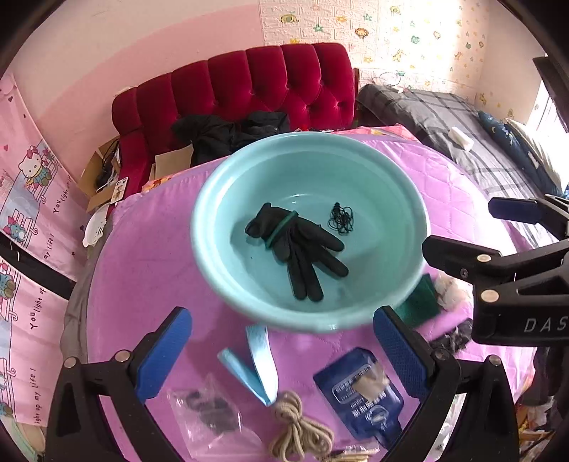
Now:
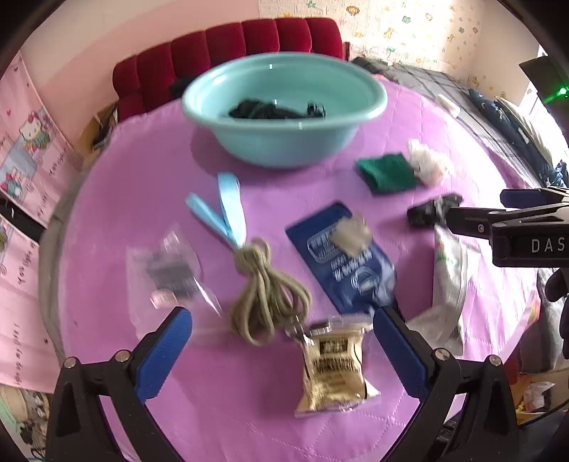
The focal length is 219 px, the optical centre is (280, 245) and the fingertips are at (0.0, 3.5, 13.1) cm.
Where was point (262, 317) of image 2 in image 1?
[295, 450]
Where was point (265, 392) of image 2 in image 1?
out of view
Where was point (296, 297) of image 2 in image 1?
[322, 439]
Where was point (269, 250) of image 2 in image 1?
[300, 404]
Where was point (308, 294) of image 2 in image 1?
[331, 435]
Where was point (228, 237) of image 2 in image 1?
[262, 394]
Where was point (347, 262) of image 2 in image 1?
[364, 403]
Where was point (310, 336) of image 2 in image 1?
[331, 460]
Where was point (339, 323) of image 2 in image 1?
[352, 451]
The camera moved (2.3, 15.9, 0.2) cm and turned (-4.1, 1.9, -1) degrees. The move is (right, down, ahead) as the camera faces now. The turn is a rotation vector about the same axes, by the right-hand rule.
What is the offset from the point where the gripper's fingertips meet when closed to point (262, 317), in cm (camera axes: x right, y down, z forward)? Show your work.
In image 1: (295, 450)
Lens distortion: too large to triangulate
Depth by eye ≈ 18.2 cm
Right of the camera ≈ -1.6 cm
Down from the camera ≈ 6.2 cm
Offset = (right, down, depth) - fingertips = (-1.6, 6.2, 18.2) - (0.0, 3.5, 13.1) = (-1.6, 2.7, 5.1) cm
Is that point where the fingertips would close? no
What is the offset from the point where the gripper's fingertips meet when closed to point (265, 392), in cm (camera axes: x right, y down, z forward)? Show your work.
In image 1: out of view, so can't triangulate
Depth by eye ≈ 16.7 cm
Right of the camera ≈ -1.4 cm
Down from the camera ≈ 13.4 cm
Offset = (right, down, depth) - fingertips = (-1.4, 13.4, 16.7) - (0.0, 3.5, 13.1) = (-1.4, 9.9, 3.6) cm
Is that point where the fingertips would close? no
